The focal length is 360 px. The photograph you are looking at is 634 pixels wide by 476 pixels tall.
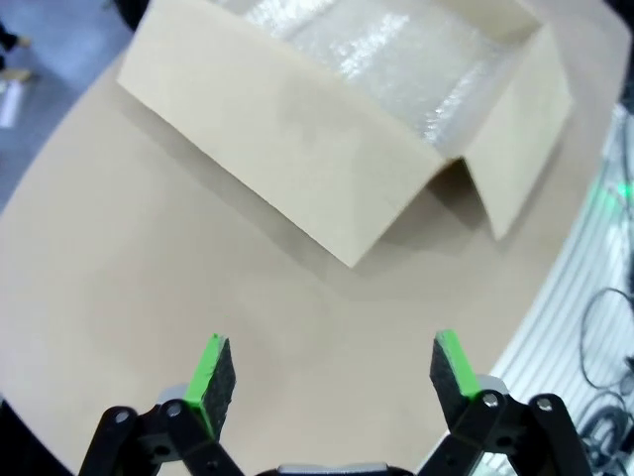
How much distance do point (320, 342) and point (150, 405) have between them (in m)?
0.198

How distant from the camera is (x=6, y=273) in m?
0.330

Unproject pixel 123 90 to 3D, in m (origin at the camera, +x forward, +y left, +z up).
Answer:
(0.365, 0.234, 0.185)

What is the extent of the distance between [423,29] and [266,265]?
1.144ft

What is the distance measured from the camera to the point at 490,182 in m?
0.294

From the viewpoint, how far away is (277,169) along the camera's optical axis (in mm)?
318

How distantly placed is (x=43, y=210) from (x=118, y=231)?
118 millimetres

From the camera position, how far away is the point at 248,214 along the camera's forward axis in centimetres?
36.0

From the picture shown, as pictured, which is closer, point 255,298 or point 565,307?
point 255,298

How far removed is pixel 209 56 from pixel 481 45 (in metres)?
0.342

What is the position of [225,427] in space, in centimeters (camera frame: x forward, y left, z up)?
(33.6, 9.6, -19.4)

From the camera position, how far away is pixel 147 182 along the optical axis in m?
0.356

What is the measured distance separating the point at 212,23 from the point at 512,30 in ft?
1.170

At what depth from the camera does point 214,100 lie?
0.313 meters

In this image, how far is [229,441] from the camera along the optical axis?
335mm

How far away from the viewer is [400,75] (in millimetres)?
377

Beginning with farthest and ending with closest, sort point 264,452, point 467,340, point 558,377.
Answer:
1. point 558,377
2. point 467,340
3. point 264,452

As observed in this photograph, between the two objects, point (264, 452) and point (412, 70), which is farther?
point (412, 70)

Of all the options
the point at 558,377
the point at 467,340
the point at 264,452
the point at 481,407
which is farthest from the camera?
the point at 558,377

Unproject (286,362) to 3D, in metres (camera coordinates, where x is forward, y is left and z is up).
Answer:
(0.348, 0.030, -0.120)

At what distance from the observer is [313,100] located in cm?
28.7

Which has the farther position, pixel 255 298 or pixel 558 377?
pixel 558 377

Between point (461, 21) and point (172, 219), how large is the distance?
0.440 meters
